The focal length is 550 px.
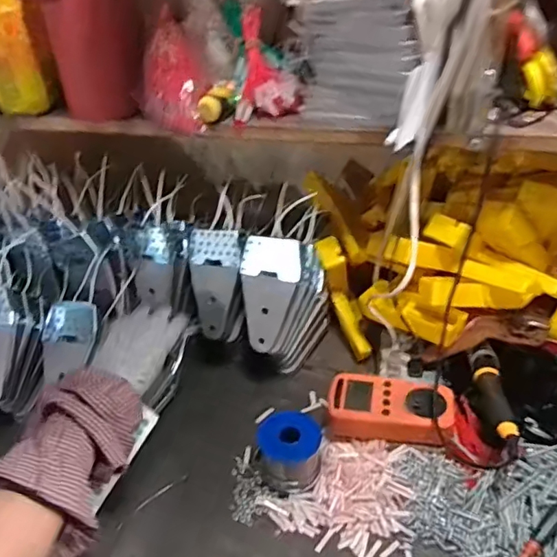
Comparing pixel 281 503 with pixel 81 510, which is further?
pixel 281 503

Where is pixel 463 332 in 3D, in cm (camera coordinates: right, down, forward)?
(21.1, 6.3, 64.3)

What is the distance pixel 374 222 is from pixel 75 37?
1.376 feet

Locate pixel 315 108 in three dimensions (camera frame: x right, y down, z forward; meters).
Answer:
(0.037, -0.174, 0.587)

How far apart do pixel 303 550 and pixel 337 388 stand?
6.77 inches

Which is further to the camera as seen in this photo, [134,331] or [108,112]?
[108,112]

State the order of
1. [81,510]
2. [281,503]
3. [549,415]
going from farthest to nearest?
[549,415] > [281,503] > [81,510]

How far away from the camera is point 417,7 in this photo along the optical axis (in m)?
0.503

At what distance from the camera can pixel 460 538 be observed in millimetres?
522

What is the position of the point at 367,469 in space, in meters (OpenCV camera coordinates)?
(0.092, 0.200, 0.569)

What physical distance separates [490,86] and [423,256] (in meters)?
0.191

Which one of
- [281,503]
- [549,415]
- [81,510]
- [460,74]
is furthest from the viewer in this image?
[549,415]

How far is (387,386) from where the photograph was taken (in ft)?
1.987

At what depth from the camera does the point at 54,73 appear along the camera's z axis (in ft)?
2.096

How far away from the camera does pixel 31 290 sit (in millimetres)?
688

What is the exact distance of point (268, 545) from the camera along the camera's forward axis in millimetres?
527

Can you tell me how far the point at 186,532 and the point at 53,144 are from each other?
549 mm

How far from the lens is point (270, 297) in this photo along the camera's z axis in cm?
65.0

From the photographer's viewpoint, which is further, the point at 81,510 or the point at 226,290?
the point at 226,290

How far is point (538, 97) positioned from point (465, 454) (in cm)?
35.0

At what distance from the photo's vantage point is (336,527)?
0.535 meters

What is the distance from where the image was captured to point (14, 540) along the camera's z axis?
39.1 centimetres

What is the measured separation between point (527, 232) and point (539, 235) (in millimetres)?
13
